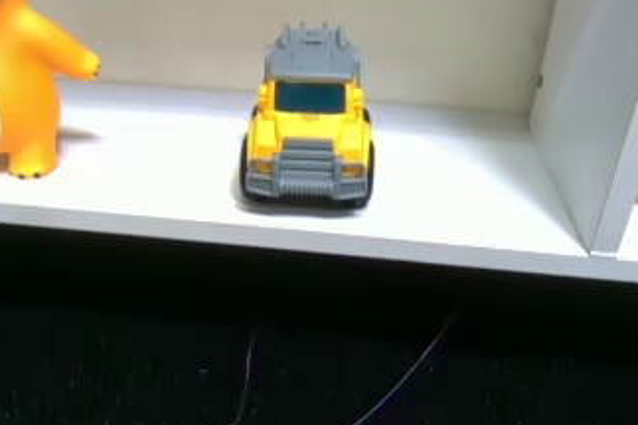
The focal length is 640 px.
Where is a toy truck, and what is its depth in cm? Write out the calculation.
Position in the image: (307, 161)
Endpoints: (254, 110), (368, 118)
Size in pixels = √((368 - 254)² + (118 - 110)²) = 114 px
Real size ≈ 5.3 cm
Distance = focal length × real size / size in pixels = 640 × 5.3 / 114 = 29.8 cm
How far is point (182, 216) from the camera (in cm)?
30.5
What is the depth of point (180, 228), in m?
0.31
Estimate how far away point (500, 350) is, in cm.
37.8
